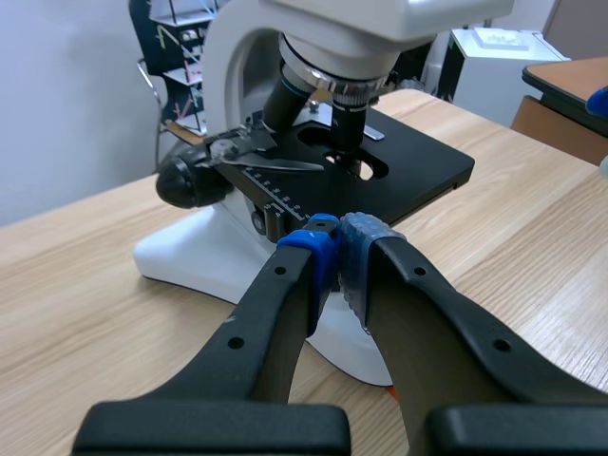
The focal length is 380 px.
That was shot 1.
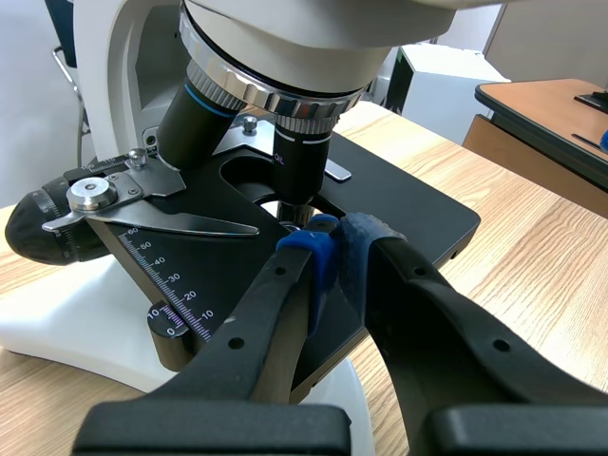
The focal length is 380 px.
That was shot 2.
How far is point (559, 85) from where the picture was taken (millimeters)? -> 1026
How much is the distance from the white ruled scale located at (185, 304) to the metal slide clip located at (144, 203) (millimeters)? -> 57
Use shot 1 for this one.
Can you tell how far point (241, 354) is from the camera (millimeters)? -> 68
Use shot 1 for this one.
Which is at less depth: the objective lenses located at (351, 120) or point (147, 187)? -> objective lenses located at (351, 120)
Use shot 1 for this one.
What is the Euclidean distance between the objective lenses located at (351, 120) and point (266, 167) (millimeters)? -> 62
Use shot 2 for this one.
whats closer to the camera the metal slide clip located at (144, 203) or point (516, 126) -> metal slide clip located at (144, 203)
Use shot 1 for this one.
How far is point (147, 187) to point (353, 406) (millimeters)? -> 405
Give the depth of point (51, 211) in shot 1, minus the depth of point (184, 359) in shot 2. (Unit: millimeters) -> 368
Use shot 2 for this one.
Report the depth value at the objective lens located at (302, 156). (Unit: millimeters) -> 147
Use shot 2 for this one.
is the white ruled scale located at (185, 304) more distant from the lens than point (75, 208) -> No
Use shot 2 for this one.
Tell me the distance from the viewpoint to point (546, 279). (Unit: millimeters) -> 423
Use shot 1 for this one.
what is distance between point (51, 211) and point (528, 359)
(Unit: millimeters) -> 572
